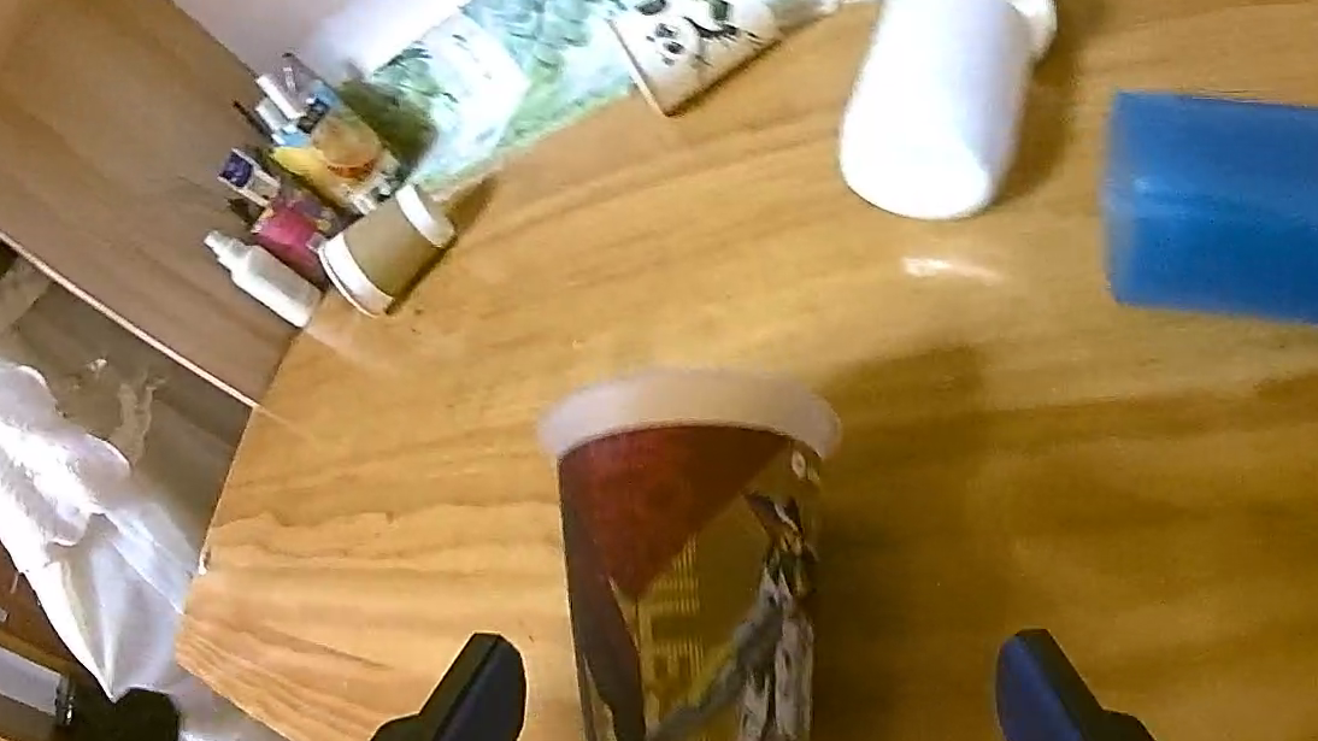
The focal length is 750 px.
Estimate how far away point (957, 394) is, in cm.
23.3
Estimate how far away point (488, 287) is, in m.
0.423
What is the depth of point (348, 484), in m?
0.411
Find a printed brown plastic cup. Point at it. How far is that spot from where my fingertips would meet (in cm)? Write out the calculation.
Where the fingertips would meet: pixel (769, 648), depth ≈ 12.9 cm
Printed brown plastic cup: pixel (688, 476), depth ≈ 17.4 cm
Forward = object depth - fingertip depth = 17.4 - 12.9 = 4.5 cm
Right of the fingertips ≈ -1.9 cm
Down from the fingertips ≈ -2.9 cm
Straight-line distance = √(forward² + right² + down²) = √(4.5² + (-1.9)² + (-2.9)²) = 5.7 cm
